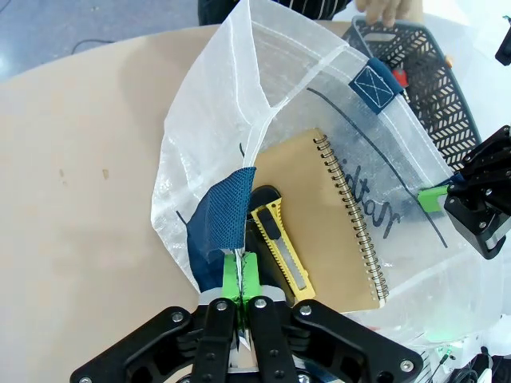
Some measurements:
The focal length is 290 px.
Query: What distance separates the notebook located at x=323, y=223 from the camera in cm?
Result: 22
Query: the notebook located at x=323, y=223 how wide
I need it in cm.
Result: 6
